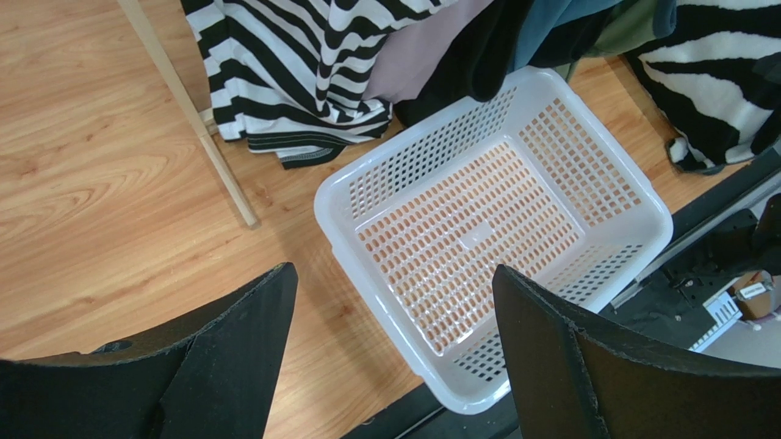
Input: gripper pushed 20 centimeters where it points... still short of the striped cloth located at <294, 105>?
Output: Yes.
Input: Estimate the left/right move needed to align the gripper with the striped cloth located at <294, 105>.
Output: 10.8 centimeters left.
